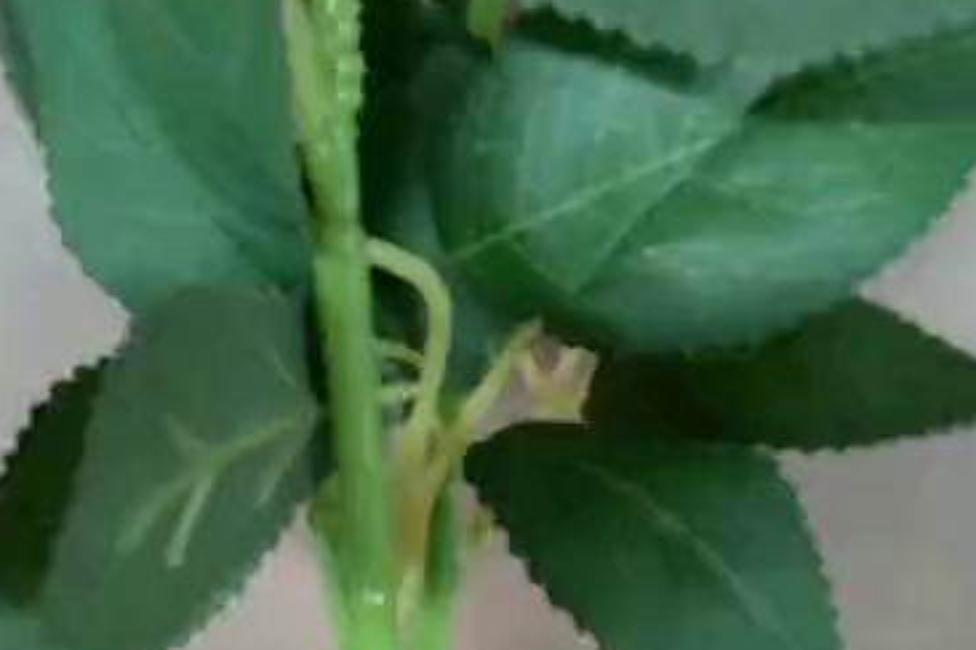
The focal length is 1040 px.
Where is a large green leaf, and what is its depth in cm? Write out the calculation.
Pixel: (854, 379)
Opposite edges: (590, 420), (966, 353)
Size in pixels = √((966 - 590)² + (420 - 353)²) = 382 px
True size ≈ 4.7 cm
Distance from the camera = focal length · true size / size in pixels = 1040 · 4.7 / 382 = 12.8 cm
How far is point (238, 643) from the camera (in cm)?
17.4
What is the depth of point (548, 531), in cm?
11.5
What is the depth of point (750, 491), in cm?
11.6
